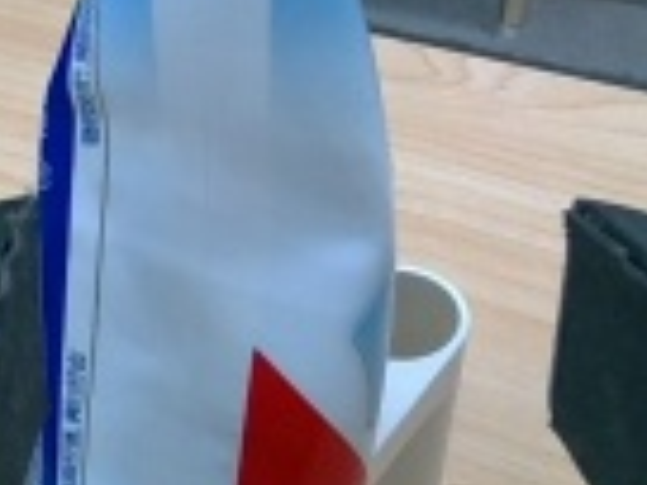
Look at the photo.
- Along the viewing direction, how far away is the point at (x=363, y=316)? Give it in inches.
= 3.7
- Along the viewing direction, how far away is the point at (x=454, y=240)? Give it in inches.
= 12.9
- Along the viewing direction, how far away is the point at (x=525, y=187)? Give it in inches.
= 13.6
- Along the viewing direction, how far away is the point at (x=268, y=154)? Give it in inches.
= 3.4
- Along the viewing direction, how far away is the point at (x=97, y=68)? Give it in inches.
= 3.3
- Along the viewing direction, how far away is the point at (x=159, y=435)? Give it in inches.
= 3.7
